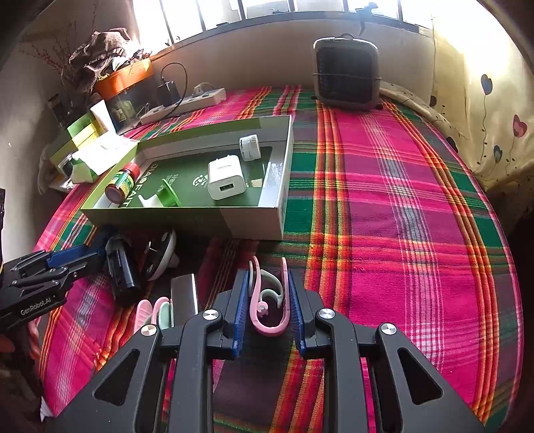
Under the rule 'ignore the white charger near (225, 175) unless it is the farther of it and the pink-and-white U-shaped clip from the lens', is the white charger ignored? Format: JSON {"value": "no"}
Tearing strips off a print of this image starting at its top, which of the pink-and-white U-shaped clip or the white charger is torn away first? Format: JSON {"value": "the white charger"}
Is the claim 'the white charger is nearer the camera than the pink-and-white U-shaped clip' false? Format: JSON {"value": "yes"}
